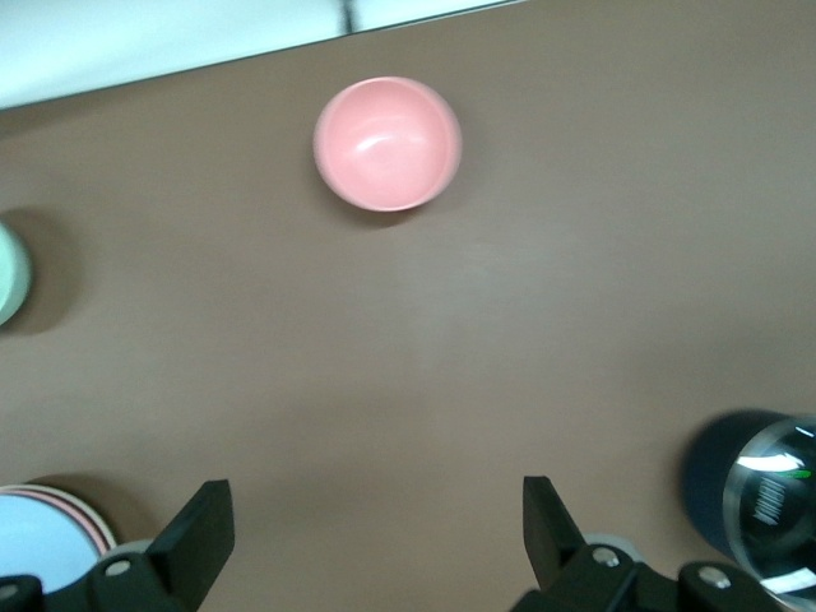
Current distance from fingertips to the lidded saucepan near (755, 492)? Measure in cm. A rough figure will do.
around 45cm
